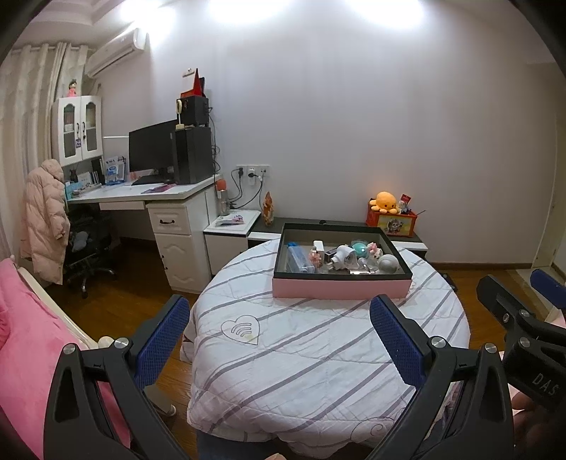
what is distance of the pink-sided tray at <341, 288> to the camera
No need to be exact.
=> 39 cm
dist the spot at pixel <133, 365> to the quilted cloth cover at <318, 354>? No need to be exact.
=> 29 cm
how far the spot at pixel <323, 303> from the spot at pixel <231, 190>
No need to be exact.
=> 139 cm
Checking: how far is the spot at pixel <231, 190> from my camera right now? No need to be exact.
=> 163 cm
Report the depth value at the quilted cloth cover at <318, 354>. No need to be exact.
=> 29 cm
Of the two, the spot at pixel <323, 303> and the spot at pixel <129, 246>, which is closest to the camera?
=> the spot at pixel <323, 303>
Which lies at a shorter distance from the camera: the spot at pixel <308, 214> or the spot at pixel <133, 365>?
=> the spot at pixel <133, 365>
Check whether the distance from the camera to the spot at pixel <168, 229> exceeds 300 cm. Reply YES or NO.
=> NO
